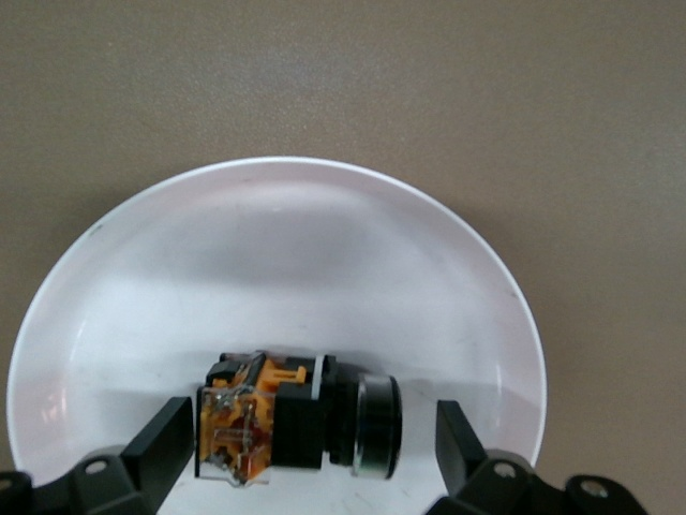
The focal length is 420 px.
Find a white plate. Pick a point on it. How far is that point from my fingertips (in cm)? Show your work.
Where the fingertips would meet: at (318, 410), depth ≈ 16.4 cm
White plate: at (289, 254), depth ≈ 14.9 cm
Ahead = object depth - fingertip depth = 14.9 - 16.4 = -1.5 cm
Right of the fingertips ≈ -0.9 cm
Down from the fingertips ≈ -6.1 cm
Total distance = sqrt(ahead^2 + right^2 + down^2) = sqrt((-1.5)^2 + (-0.9)^2 + (-6.1)^2) = 6.3 cm
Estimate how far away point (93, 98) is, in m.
0.14
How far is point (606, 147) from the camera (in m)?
0.15
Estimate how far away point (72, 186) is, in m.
0.14
